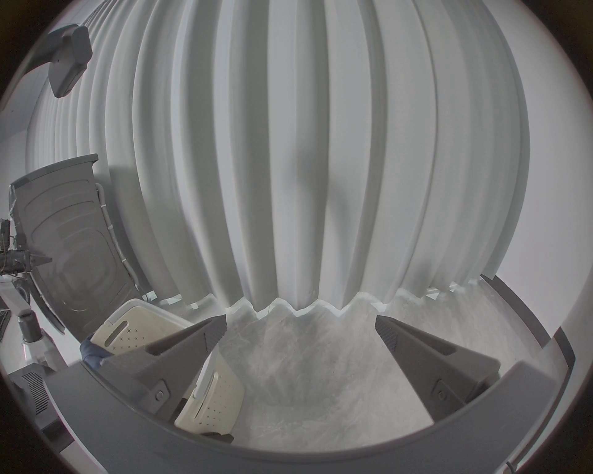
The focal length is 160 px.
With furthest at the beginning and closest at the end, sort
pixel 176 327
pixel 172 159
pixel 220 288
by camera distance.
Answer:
1. pixel 220 288
2. pixel 172 159
3. pixel 176 327

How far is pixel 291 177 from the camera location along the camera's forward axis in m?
0.490

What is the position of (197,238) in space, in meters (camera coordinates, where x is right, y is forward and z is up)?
(-0.390, 0.573, -0.005)

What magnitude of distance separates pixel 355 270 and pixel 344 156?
44.5 centimetres

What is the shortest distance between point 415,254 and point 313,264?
513 mm

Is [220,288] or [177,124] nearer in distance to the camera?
[177,124]

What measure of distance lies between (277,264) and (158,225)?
0.544 meters

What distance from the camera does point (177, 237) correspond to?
2.009 feet

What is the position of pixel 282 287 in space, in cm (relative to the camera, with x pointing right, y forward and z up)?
(-7.1, 75.0, -24.4)

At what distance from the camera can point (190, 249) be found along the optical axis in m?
0.671

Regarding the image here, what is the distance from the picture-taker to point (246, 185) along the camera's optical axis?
19.31 inches

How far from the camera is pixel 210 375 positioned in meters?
0.221

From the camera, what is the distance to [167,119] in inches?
16.98

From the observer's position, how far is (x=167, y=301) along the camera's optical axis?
752 mm

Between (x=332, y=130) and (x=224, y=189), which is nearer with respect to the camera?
(x=332, y=130)

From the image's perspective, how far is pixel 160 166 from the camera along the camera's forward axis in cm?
48.3

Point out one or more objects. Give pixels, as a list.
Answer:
- basket [138,323]

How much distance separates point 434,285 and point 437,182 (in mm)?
610
